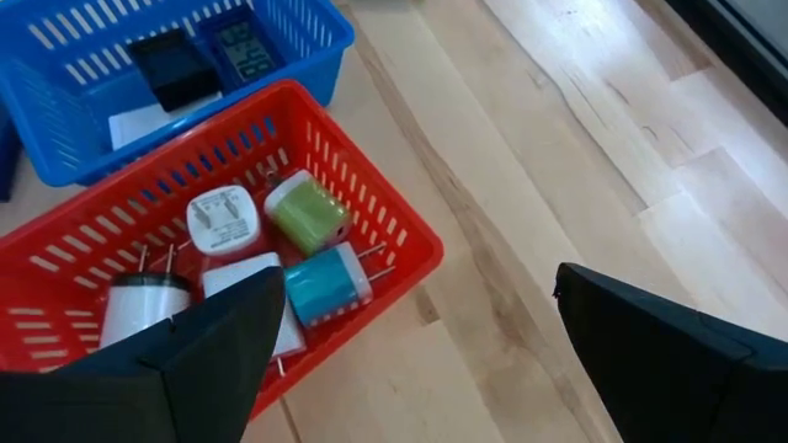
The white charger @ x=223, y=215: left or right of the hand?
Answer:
left
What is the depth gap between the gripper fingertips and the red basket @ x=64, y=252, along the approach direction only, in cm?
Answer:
5.8 centimetres
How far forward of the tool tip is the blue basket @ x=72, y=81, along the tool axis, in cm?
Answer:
14.7 centimetres
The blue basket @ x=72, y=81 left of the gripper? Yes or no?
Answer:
yes
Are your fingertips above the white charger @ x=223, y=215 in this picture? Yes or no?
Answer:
no
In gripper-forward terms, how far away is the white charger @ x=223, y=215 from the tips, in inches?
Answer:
3.0 inches
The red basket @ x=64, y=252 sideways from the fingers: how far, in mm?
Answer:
left 151 millimetres
